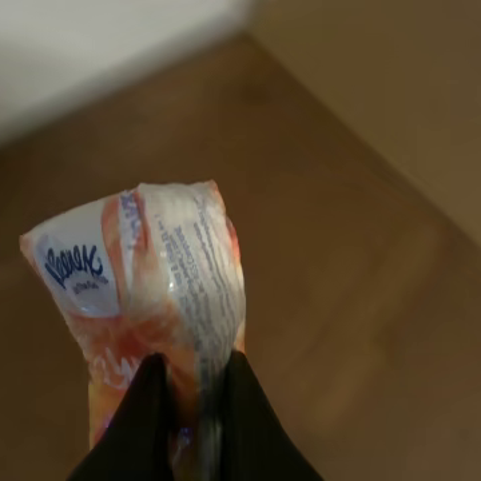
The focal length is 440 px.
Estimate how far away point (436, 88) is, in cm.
40.1
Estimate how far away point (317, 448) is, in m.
0.316
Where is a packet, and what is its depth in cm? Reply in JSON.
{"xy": [135, 255], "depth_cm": 8.2}
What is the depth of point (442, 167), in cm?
43.5
